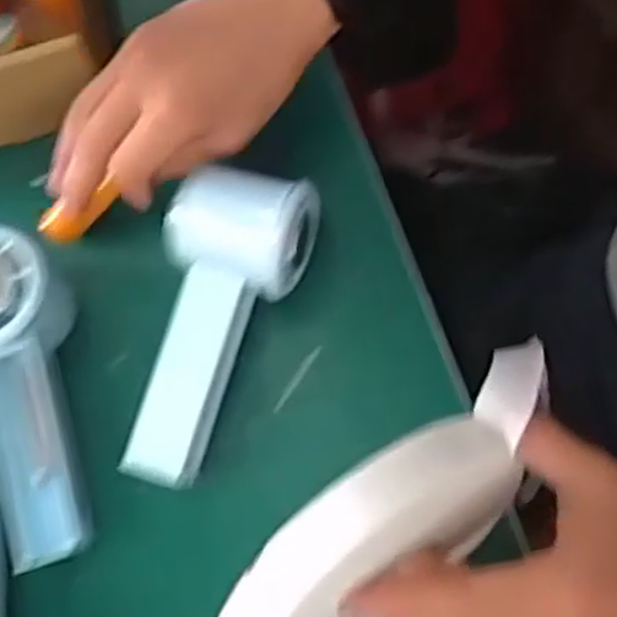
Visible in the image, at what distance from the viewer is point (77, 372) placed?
43.4 cm

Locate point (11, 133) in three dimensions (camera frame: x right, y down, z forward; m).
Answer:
(-0.166, -0.099, 0.464)

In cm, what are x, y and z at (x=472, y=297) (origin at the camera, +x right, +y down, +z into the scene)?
(11.5, -0.8, 57.0)

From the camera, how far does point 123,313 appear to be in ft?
1.44

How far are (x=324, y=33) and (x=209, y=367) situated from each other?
17.0 centimetres

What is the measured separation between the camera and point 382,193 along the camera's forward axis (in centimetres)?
44.5

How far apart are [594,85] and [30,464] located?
3.056 feet

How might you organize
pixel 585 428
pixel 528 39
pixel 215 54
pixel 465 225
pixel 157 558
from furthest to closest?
1. pixel 465 225
2. pixel 528 39
3. pixel 585 428
4. pixel 157 558
5. pixel 215 54

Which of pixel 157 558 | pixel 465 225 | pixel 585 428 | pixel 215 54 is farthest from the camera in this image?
pixel 465 225

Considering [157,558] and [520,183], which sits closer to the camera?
[157,558]

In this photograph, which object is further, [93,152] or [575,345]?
[575,345]

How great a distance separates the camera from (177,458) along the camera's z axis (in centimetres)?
39.0

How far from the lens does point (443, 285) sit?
1.19 metres

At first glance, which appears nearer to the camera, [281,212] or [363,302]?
[281,212]

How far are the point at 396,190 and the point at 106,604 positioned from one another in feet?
3.03

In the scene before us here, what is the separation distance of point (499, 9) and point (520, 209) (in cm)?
30.5

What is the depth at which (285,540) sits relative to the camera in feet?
0.88

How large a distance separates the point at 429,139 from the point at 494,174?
11.5 centimetres

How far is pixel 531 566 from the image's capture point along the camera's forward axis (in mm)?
303

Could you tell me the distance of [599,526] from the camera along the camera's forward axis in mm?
312

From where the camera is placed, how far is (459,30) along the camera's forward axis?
106.8 centimetres

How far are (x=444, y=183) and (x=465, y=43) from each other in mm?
224

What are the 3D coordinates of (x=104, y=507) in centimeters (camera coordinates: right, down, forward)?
(-9.7, 9.5, 41.3)
